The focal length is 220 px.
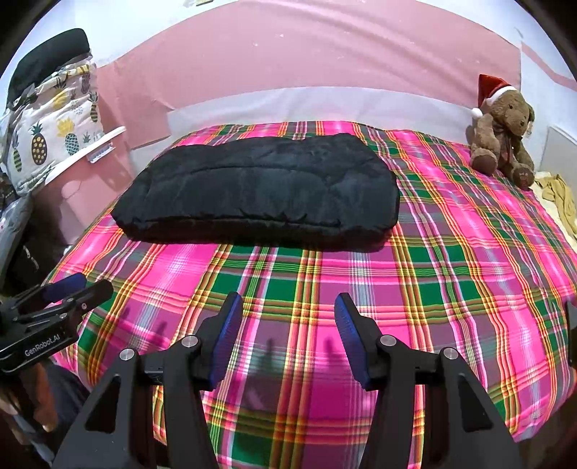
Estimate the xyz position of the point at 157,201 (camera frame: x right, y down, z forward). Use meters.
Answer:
(-0.207, -0.065, 0.310)

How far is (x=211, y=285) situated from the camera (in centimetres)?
27.9

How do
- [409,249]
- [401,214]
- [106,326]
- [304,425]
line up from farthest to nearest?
[401,214] > [409,249] > [106,326] > [304,425]

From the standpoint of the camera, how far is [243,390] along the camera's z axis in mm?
177

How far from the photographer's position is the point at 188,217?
0.30 metres

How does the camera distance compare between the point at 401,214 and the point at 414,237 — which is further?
the point at 401,214

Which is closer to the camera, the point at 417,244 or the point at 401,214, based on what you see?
the point at 417,244

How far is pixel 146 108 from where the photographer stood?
0.81m

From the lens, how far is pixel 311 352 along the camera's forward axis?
206 mm

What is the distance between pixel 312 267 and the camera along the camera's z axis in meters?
0.30

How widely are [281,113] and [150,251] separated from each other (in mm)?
741

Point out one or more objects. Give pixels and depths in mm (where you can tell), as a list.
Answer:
- plaid bed cover (451, 253): 292 mm
- black padded garment (260, 191): 284 mm
- pineapple-print bag (51, 134)
- brown teddy bear (505, 137)

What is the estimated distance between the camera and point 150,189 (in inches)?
12.92

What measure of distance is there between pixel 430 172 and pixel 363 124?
1.266 feet

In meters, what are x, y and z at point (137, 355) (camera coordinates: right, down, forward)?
(-0.057, 0.043, 0.062)

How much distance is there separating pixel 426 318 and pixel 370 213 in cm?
15.4

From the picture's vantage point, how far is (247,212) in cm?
28.5

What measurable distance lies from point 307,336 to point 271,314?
0.159 feet
